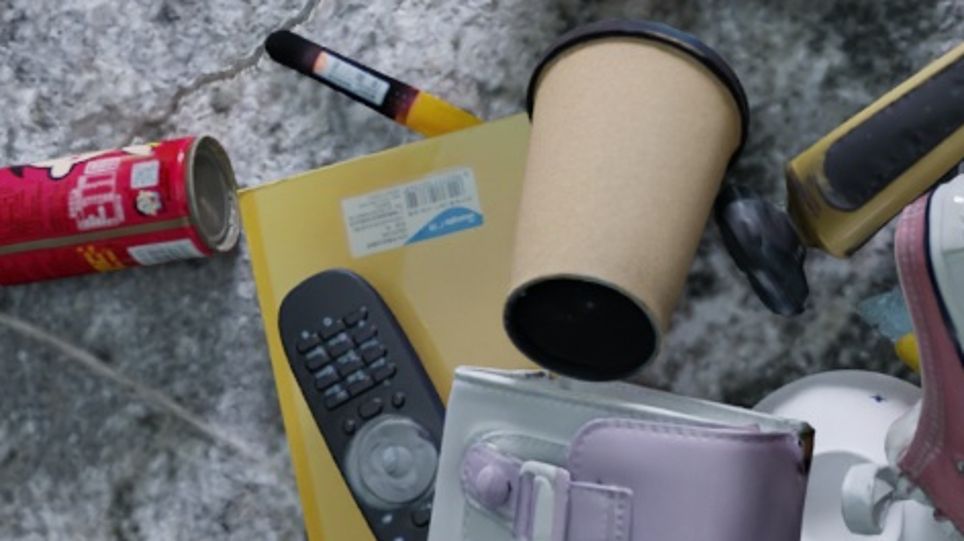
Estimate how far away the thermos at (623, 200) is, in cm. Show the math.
Opposite edges: (646, 24), (605, 381)
Physical size across the line of sight: about 14.1 cm
Size in the image = sqrt((646 - 605)^2 + (381 - 24)^2) = 359 px
Focal length: about 1870 px
Depth = focal length * physical size / size in the image = 1870 * 14.1 / 359 = 73.4 cm
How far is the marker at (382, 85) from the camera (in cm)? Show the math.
Opposite edges: (266, 39), (462, 129)
Physical size across the line of sight: about 9.6 cm
Size in the image = sqrt((462 - 266)^2 + (129 - 39)^2) = 216 px
Depth = focal length * physical size / size in the image = 1870 * 9.6 / 216 = 83.1 cm
